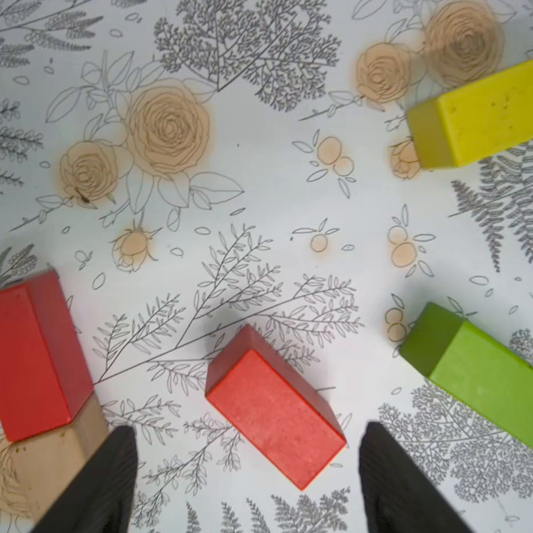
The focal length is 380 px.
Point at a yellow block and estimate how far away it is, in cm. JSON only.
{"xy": [515, 105], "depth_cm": 15.8}
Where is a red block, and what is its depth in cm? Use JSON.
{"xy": [19, 325], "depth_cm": 15.6}
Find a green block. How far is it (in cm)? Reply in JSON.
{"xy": [481, 372], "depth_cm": 16.6}
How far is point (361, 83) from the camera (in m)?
0.18
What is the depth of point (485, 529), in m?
0.20
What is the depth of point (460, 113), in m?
0.16
